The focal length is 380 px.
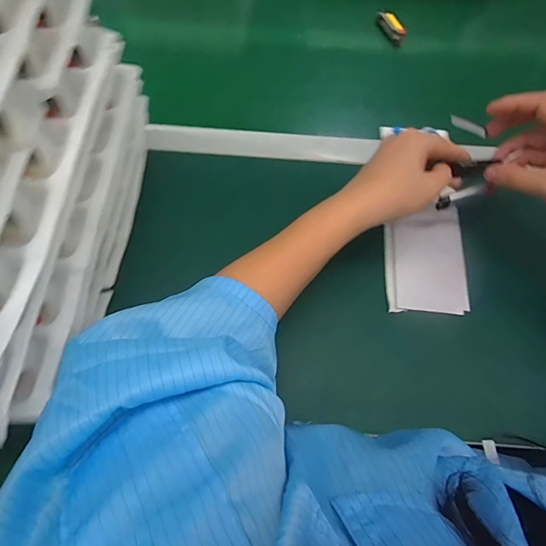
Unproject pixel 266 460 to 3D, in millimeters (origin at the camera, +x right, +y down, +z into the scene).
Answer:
(-3, 92, 187)

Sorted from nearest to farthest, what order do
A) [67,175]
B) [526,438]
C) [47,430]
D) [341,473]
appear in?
[47,430] → [341,473] → [67,175] → [526,438]

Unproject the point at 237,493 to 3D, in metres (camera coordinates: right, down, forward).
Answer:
(-0.015, 0.095, 0.164)

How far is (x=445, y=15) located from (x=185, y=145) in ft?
2.04

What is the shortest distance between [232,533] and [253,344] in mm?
138

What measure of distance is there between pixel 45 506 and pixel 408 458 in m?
0.20

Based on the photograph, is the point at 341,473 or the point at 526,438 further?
the point at 526,438

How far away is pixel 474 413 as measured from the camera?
35.6 centimetres

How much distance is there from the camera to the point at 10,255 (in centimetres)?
22.4

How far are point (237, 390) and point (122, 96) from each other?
0.29 m

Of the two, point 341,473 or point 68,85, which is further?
point 68,85

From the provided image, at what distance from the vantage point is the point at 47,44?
251 millimetres

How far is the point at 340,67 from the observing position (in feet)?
1.68

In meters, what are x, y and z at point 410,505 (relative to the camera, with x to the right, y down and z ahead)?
(0.066, 0.111, 0.181)

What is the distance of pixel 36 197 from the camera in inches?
9.74

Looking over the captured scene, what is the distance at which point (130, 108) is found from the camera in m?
0.37

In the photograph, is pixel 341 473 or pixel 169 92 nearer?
pixel 341 473

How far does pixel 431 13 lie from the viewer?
71.8cm

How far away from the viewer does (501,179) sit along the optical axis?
337 millimetres

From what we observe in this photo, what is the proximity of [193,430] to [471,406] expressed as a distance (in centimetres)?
28.6

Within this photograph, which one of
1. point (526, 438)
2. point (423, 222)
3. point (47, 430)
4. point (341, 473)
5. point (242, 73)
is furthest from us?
point (242, 73)

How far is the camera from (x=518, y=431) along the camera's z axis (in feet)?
1.12

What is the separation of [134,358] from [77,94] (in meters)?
0.20
